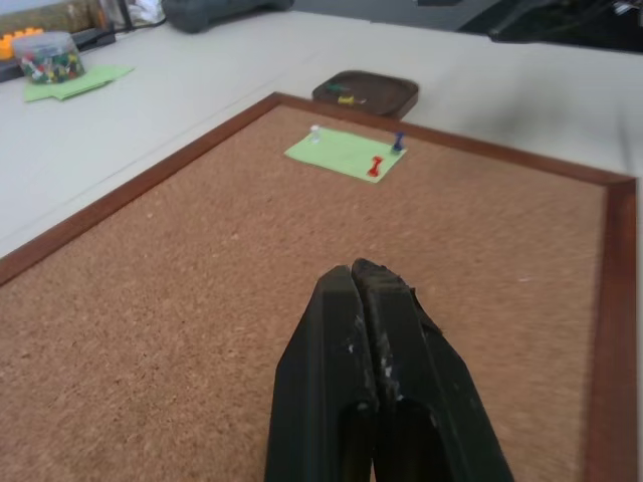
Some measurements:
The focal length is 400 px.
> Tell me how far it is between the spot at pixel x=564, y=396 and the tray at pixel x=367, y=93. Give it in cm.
Looks like 29.6 cm.
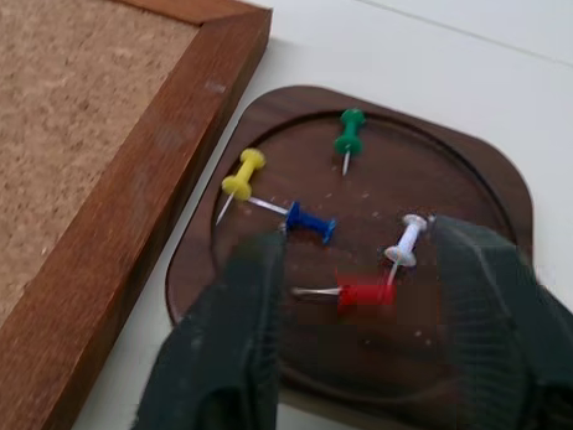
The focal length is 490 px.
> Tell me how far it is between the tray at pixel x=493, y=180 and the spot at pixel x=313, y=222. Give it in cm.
Looks like 6.0 cm.
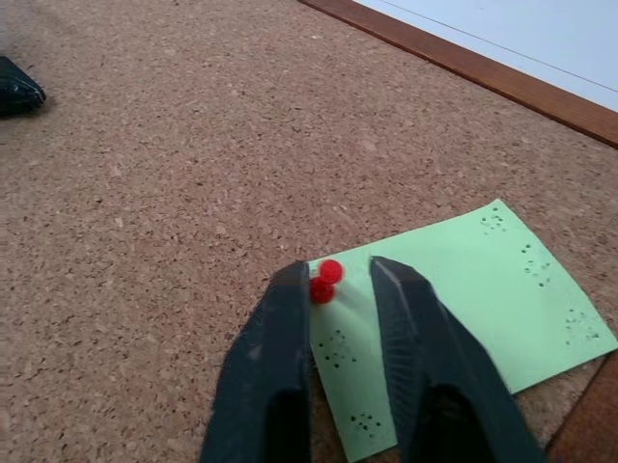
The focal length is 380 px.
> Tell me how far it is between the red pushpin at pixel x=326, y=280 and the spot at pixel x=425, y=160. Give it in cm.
Looks like 6.6 cm.
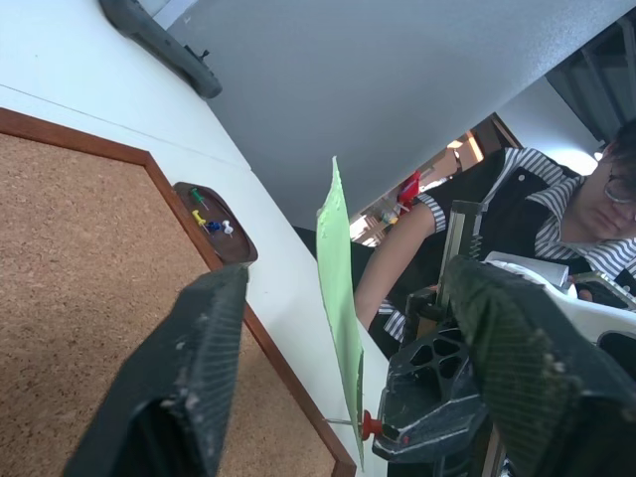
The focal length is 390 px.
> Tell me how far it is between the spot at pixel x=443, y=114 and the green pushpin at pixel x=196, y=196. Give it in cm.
Looks like 77.7 cm.
